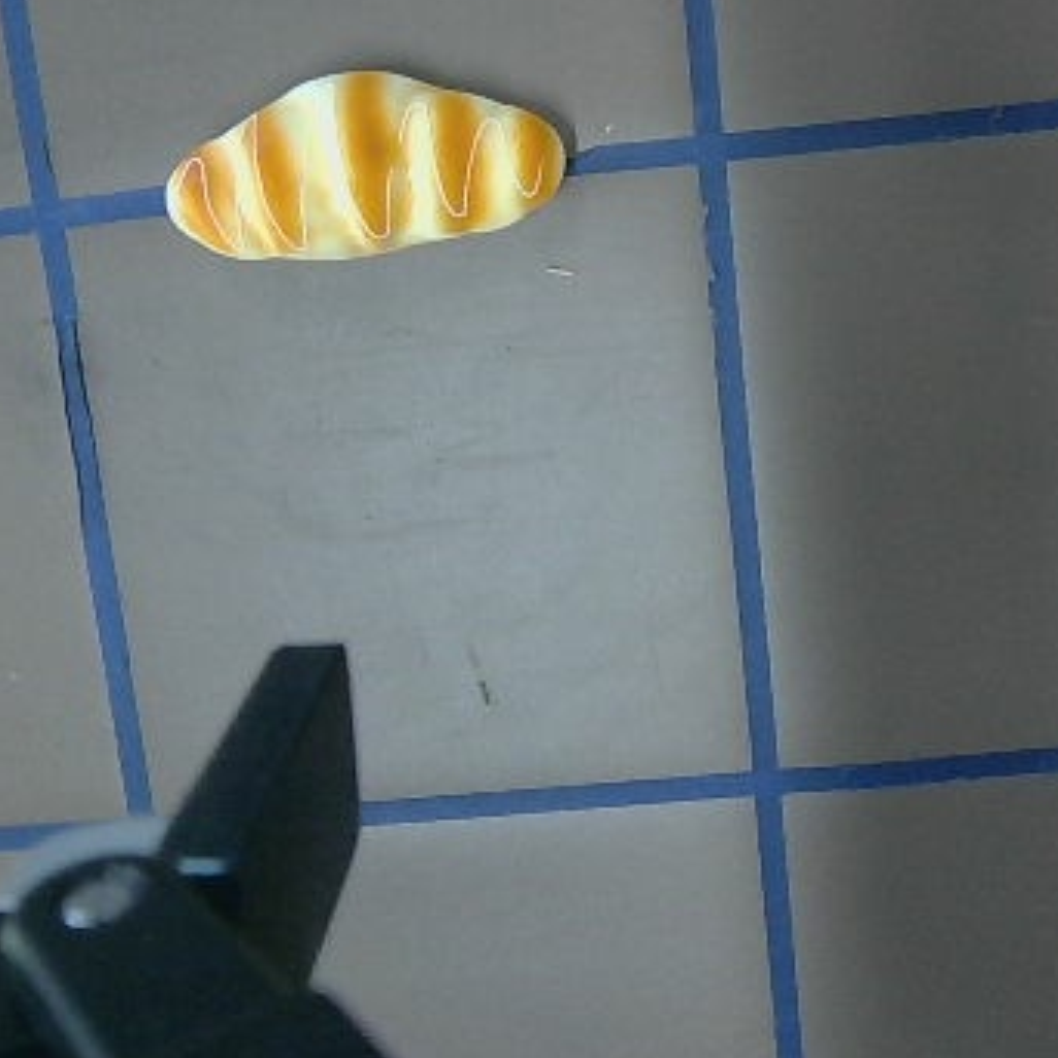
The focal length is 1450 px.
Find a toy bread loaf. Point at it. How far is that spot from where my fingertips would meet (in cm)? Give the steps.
Where the fingertips would meet: at (788, 668), depth: about 15.9 cm
Toy bread loaf: at (372, 171), depth: about 48.1 cm
Forward = object depth - fingertip depth = 48.1 - 15.9 = 32.2 cm
Right of the fingertips: about -11.5 cm
Down from the fingertips: about -8.7 cm
Distance = sqrt(forward^2 + right^2 + down^2) = sqrt(32.2^2 + (-11.5)^2 + (-8.7)^2) = 35.3 cm
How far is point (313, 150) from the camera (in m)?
0.484
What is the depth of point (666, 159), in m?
0.506
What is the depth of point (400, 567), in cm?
53.4
